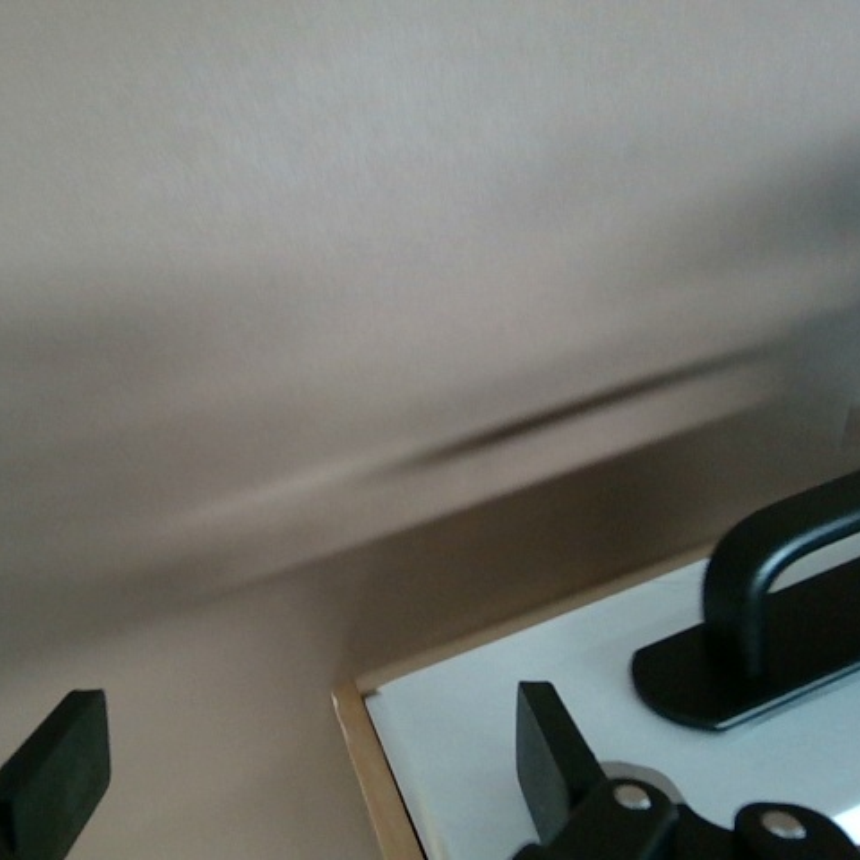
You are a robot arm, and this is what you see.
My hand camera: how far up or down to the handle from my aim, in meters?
up: 0.038
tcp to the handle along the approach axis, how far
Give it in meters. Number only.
0.052
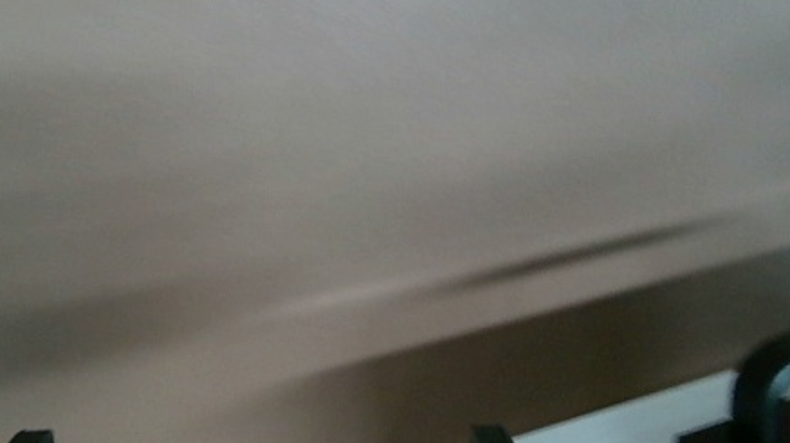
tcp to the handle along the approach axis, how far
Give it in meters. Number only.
0.099
